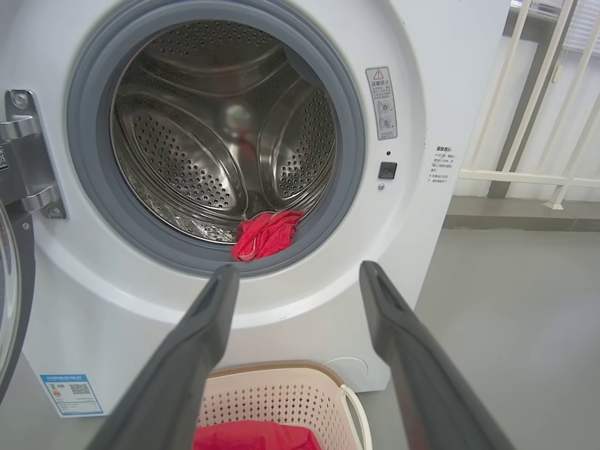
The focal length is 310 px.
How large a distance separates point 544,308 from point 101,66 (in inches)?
47.65

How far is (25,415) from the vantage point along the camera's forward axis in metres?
0.525

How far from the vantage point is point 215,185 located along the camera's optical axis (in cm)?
75.5

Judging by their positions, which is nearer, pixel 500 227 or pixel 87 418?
pixel 87 418

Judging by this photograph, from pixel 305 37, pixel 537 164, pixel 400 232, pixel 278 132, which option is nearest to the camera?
pixel 305 37

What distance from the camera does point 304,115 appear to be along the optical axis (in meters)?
0.694

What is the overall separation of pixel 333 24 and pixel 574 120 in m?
1.796

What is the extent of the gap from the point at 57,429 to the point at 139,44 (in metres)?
0.633

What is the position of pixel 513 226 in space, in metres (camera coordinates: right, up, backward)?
(1.046, -0.007, -1.447)

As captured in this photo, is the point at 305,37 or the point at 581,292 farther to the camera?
the point at 581,292

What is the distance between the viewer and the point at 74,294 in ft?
1.290

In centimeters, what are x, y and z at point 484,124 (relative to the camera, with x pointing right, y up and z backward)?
(83.2, 45.5, -135.5)

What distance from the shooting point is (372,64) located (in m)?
0.342

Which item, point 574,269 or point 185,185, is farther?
point 574,269

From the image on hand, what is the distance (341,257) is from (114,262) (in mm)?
309

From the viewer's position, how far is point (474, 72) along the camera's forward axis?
1.130 feet

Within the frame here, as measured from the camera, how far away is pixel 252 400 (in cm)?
51.1

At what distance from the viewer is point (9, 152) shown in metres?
0.292

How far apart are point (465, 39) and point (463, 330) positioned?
73.4 cm

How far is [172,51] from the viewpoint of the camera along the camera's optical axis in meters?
0.617

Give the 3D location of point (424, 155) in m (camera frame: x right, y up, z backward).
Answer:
(0.155, 0.086, -0.379)

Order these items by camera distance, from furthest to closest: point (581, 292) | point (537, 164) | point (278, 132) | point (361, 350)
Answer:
1. point (537, 164)
2. point (581, 292)
3. point (278, 132)
4. point (361, 350)

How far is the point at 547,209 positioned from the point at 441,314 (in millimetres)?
1200
